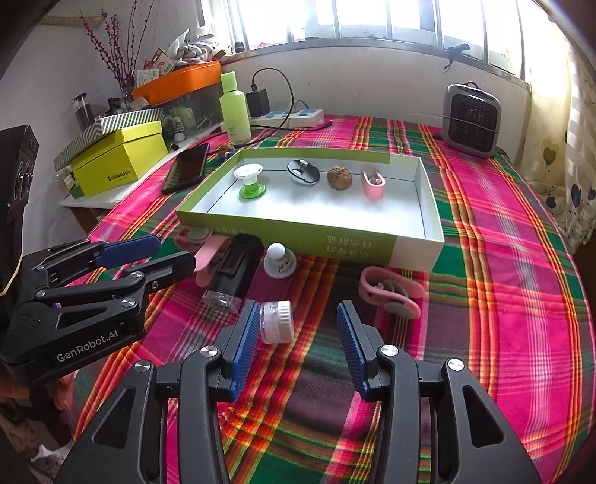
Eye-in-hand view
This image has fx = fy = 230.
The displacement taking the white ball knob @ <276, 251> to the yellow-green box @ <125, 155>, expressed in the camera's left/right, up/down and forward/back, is 35.2 cm left, 20.4 cm up and 19.9 cm forward.
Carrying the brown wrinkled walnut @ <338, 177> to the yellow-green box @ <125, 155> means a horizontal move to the left in the frame.
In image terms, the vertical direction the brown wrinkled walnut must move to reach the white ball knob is down.
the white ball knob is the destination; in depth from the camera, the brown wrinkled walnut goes closer
